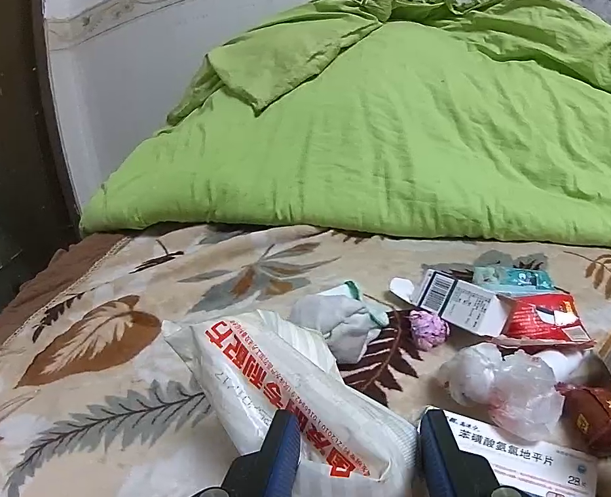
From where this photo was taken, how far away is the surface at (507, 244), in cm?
45.7 centimetres.
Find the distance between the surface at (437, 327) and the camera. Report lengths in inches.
11.6 inches.
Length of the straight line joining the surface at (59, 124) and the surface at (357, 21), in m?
0.818 metres.
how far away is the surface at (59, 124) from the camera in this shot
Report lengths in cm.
92.6 centimetres.
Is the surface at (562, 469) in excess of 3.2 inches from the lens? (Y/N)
Y.
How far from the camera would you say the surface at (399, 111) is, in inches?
21.2 inches.
